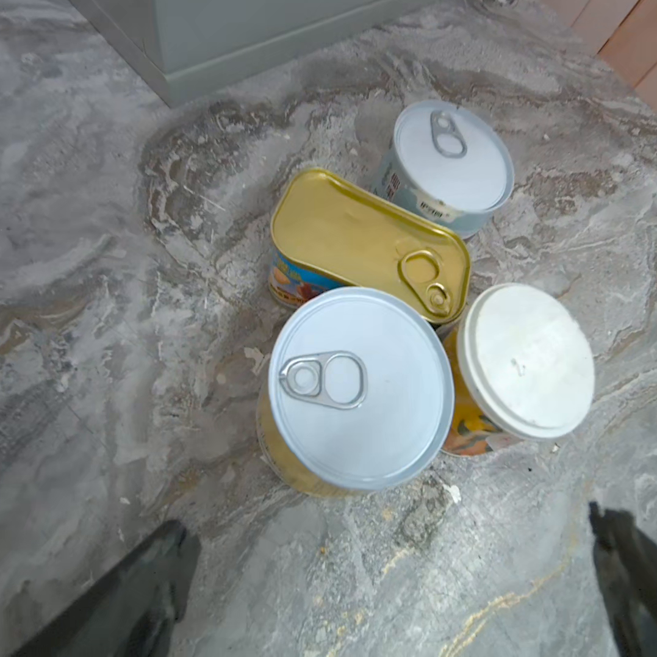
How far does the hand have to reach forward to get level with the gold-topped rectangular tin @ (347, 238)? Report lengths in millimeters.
132 millimeters
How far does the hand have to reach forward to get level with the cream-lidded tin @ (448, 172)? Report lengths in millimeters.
171 millimeters
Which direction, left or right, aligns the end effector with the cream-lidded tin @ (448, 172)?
right
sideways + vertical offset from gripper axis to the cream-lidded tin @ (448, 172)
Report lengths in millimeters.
right: 35 millimeters, up: 46 millimeters
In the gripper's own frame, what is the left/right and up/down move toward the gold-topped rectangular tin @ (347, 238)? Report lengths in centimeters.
left: 1.8 centimeters, up: 2.3 centimeters
